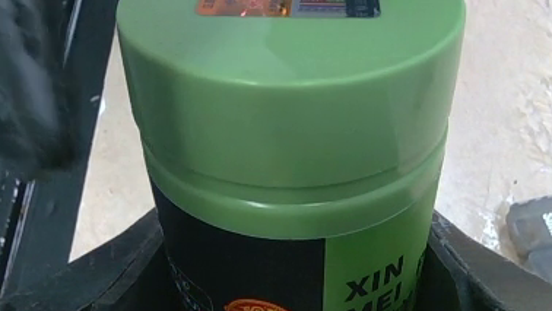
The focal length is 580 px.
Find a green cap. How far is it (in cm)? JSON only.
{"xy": [294, 102], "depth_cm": 6.4}
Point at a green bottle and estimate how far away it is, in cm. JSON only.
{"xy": [289, 63], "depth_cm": 6.6}
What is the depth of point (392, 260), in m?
0.09
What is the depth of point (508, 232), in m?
0.34
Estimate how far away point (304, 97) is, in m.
0.06
